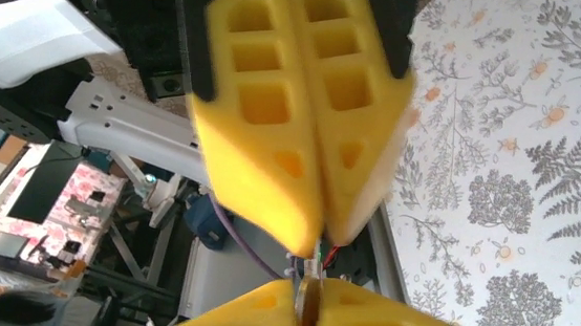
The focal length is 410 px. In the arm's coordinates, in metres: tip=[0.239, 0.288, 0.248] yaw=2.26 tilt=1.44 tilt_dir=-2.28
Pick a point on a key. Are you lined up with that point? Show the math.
Key: at (305, 307)
Where the gripper would land if lowered vertically: below the image
Gap right in the image: about 0.010 m
Gap up in the image: about -0.010 m (measured parallel to the ground, though from here the point appears above the landing spot)
Image right, in the arm's axes = (cos(yaw), sin(yaw)) = (cos(2.26), sin(2.26)) = (-0.636, 0.772)
Image up, in the arm's axes = (-sin(yaw), cos(yaw)) = (-0.772, -0.636)
Move = gap right * image right + gap up * image up = 0.010 * (-0.636, 0.772) + (-0.010) * (-0.772, -0.636) = (0.001, 0.014) m
Target = tip + move = (0.239, 0.288) + (0.001, 0.014) = (0.240, 0.302) m
Distance to move = sqrt(0.001^2 + 0.014^2) = 0.014 m
Lined up (within 0.02 m)? 0.014 < 0.02, so yes
